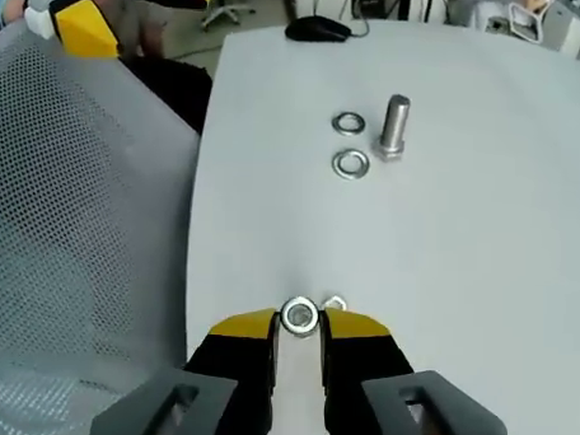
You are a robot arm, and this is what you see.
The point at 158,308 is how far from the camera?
8.3 in
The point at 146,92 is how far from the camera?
8.5 in
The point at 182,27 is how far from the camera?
88.1 in
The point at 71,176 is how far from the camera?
5.6 in
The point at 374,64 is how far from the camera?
12.9 in
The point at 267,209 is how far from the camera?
9.2 in
